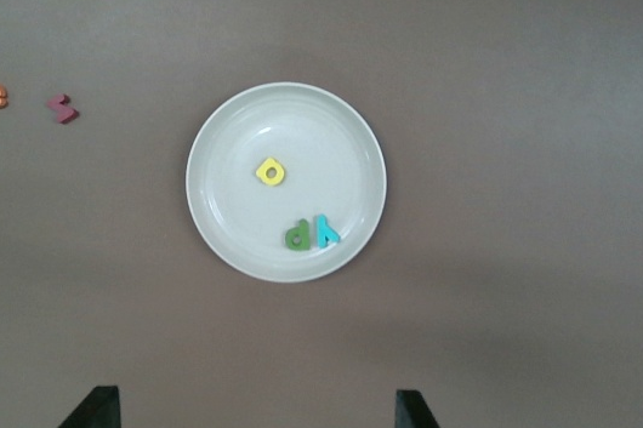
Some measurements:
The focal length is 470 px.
Query: What is the teal letter at (324,230)'s position relative to the fingertips, in the tool frame, in centimetres? Number only. Count right and down and forward as positive.
Result: (4.6, -2.0, 32.8)
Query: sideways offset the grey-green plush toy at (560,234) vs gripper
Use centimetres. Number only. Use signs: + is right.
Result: No grey-green plush toy visible
Query: Gripper pointing at the yellow letter at (272,172) with under 5 centimetres of offset from its axis? Return a boolean.
Result: False
Query: Locate a beige plate with one point.
Result: (220,207)
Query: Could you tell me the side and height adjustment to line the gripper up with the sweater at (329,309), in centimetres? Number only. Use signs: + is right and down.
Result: Not visible
